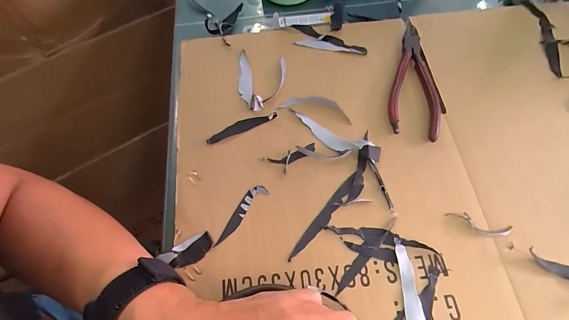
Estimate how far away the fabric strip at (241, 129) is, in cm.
32.7
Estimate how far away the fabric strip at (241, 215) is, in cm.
28.7
